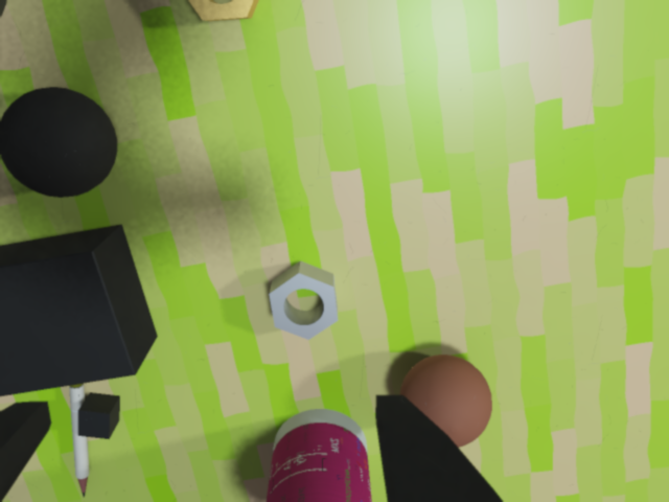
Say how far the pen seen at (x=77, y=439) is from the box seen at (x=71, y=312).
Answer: 12.4 cm
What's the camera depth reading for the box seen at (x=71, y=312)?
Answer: 31.9 cm
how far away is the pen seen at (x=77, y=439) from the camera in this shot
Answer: 39.5 cm
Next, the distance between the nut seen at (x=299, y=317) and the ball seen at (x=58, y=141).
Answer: 16.7 cm
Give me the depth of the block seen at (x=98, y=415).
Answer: 37.5 cm
